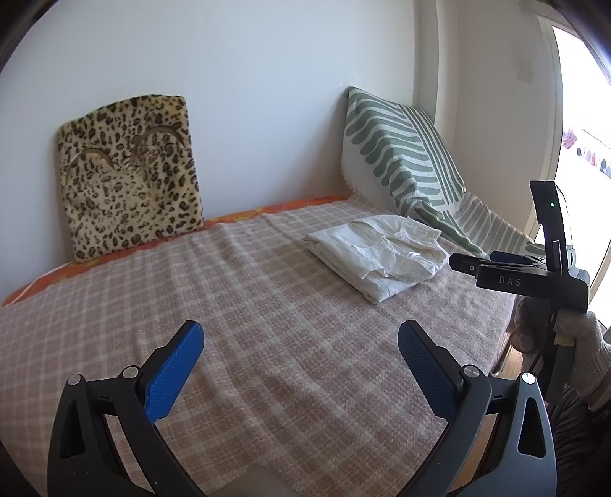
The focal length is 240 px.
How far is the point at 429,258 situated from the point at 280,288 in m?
0.29

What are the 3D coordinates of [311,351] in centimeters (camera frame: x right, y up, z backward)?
(1.2, -11.8, -26.7)

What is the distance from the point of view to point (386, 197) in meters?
0.73

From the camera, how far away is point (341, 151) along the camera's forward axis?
0.82 metres

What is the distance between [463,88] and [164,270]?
1.65 metres

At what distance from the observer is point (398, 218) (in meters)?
0.51

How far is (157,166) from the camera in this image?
43.3cm

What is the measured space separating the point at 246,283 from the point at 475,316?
1.290 ft

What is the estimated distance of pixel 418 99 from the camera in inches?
35.89

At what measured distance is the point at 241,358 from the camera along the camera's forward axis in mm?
250

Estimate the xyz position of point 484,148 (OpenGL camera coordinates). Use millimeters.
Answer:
(1048, 603, -946)

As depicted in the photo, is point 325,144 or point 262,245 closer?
point 262,245

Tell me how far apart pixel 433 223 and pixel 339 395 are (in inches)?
22.60

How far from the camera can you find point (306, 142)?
0.72 m

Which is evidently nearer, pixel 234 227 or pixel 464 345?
pixel 464 345

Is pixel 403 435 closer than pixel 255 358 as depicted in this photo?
Yes

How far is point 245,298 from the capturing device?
33.6 cm

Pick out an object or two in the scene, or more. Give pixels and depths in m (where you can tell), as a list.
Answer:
- leopard-print cushion (130, 175): 0.408 m
- floor (514, 359)
- bright window (585, 152)
